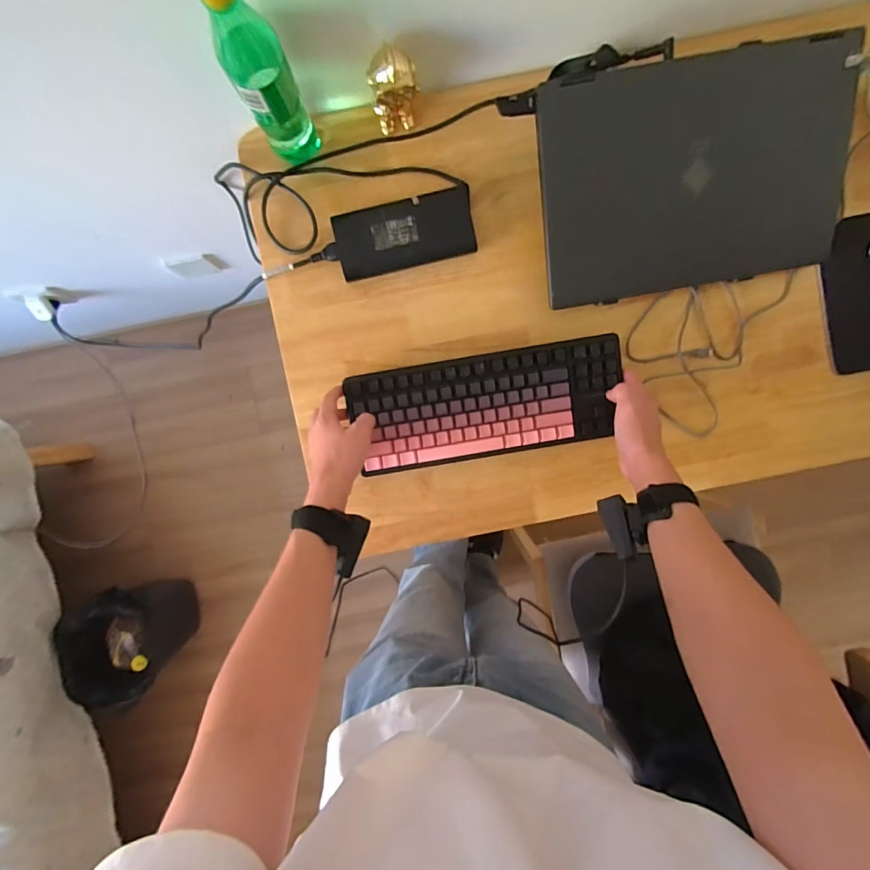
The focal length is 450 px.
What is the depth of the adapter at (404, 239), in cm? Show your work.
Opposite edges: (335, 250), (471, 217)
Real size ≈ 18.9 cm
Size in pixels = √((471 − 335)² + (250 − 217)²) = 140 px
Depth = focal length × real size ÷ size in pixels = 450 × 18.9 ÷ 140 = 60.8 cm
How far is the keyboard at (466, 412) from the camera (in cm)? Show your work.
Opposite edges: (347, 418), (623, 372)
Real size ≈ 36.6 cm
Size in pixels = √((623 − 347)² + (418 − 372)²) = 280 px
Depth = focal length × real size ÷ size in pixels = 450 × 36.6 ÷ 280 = 58.8 cm
